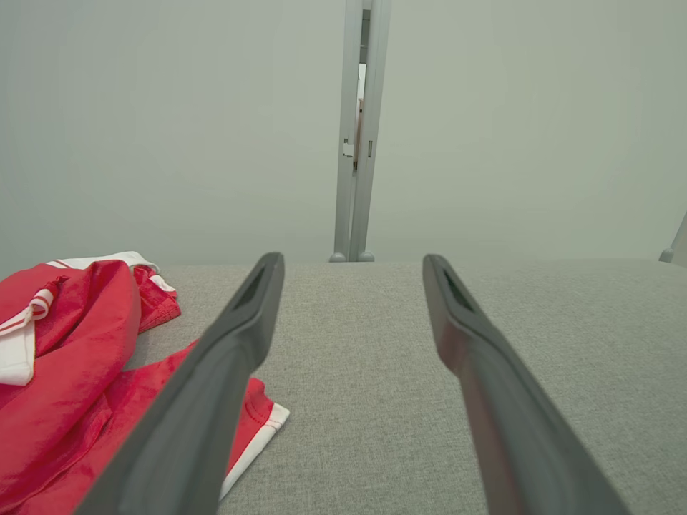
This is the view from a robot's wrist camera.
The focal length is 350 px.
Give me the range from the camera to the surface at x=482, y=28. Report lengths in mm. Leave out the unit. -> 672
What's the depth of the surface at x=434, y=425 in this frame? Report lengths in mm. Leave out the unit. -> 262
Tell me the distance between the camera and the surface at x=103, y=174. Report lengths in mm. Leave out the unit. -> 665
